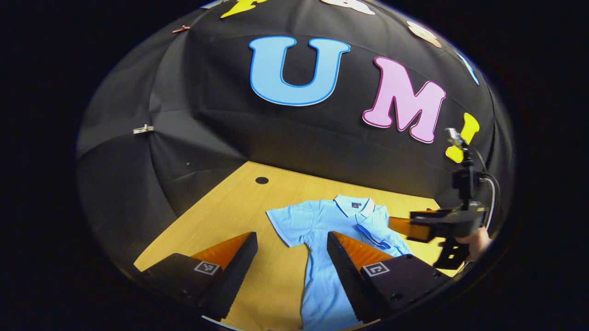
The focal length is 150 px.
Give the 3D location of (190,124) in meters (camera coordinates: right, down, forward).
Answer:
(-0.442, -0.208, 0.473)

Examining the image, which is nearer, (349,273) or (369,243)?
(349,273)

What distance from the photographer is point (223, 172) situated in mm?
637

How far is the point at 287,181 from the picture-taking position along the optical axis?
1.892ft

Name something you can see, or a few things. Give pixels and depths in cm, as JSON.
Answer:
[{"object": "sleeve", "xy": [287, 223], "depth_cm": 38.0}]

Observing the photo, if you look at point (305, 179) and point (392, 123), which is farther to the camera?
point (305, 179)

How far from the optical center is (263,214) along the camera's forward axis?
39.5 cm

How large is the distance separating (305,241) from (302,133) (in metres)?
0.386

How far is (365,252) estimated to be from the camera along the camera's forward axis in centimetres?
9.8

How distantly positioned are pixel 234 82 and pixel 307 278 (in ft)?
2.201

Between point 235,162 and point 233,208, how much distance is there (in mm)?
316

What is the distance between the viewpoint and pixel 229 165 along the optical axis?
0.637m

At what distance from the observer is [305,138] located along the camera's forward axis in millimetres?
521

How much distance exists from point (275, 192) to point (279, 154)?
187 mm

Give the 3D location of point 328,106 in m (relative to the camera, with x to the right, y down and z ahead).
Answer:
(0.097, -0.223, 0.426)

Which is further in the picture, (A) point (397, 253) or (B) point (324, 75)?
(B) point (324, 75)

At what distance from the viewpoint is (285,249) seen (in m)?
0.298

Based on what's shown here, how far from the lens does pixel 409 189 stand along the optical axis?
571 mm
